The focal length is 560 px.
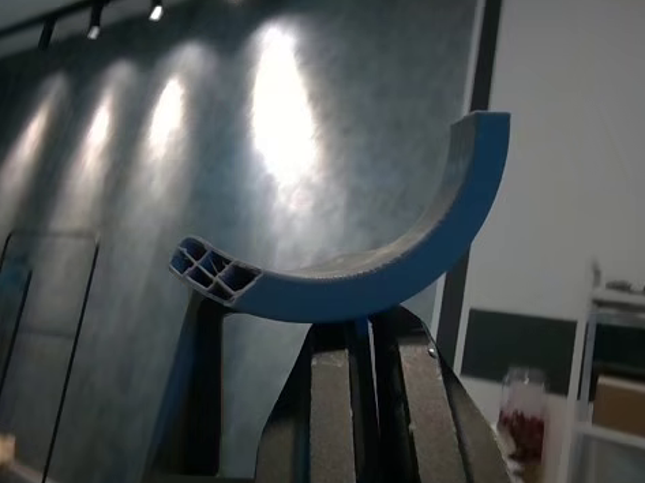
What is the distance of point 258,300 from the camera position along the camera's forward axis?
8.7 centimetres

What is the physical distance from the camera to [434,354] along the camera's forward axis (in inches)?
3.18

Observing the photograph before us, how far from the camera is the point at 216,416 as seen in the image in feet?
0.444

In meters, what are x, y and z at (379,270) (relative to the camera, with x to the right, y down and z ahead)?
(0.009, 0.005, 0.088)

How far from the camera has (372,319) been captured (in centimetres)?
9.2

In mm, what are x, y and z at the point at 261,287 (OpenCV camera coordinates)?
(-10, 7, 87)

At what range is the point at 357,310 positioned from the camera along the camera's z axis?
86mm

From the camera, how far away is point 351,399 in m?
0.074

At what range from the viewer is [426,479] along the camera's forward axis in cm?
6.4

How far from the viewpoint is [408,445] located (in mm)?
69

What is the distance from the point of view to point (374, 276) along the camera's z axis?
0.088 metres
